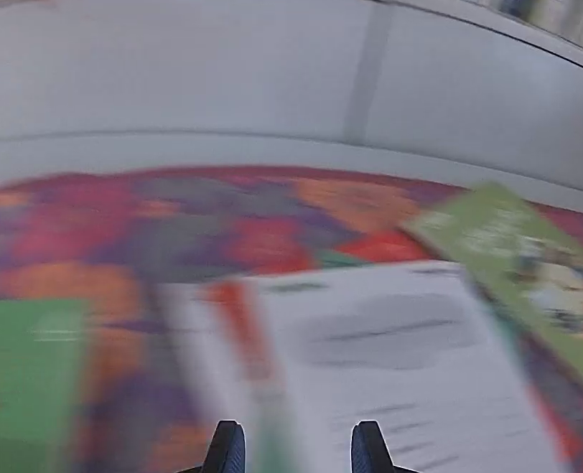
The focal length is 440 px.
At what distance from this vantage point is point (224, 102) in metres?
0.452

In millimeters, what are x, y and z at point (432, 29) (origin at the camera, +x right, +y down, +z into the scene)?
(141, -219, 404)

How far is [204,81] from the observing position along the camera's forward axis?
43.2cm

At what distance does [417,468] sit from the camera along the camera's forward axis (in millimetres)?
199

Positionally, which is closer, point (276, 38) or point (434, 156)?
point (276, 38)

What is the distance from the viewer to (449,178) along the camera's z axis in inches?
18.61

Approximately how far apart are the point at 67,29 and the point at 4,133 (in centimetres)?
15.1

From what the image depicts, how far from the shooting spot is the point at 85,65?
400mm

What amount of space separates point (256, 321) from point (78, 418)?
0.120 metres

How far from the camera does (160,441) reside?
0.681 feet

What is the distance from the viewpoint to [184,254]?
1.022ft

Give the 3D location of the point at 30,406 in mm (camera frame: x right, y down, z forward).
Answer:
(-131, 78, 180)

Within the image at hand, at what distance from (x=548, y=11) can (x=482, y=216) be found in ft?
0.953

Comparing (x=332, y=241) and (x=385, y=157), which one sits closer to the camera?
(x=332, y=241)

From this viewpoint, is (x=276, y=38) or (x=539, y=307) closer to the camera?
(x=539, y=307)

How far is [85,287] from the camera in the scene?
0.275m

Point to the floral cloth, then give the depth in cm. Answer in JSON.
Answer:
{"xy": [168, 221], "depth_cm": 33.7}

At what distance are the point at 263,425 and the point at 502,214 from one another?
0.318 meters
